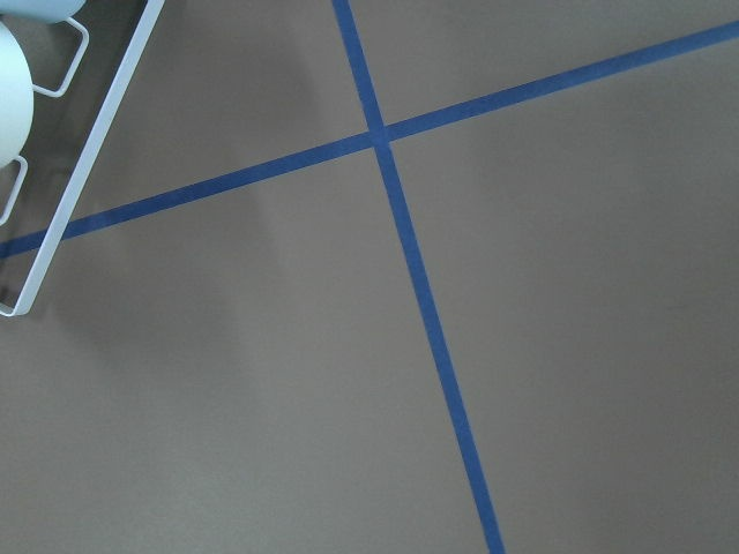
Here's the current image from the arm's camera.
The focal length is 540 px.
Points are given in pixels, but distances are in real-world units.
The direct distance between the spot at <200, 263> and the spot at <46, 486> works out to 0.18 m.
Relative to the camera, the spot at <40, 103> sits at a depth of 0.33 m.
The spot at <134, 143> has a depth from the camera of 0.34 m.
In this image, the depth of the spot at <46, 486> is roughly 0.35 m.
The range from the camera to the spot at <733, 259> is 0.33 m.
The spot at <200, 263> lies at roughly 0.34 m from the camera.
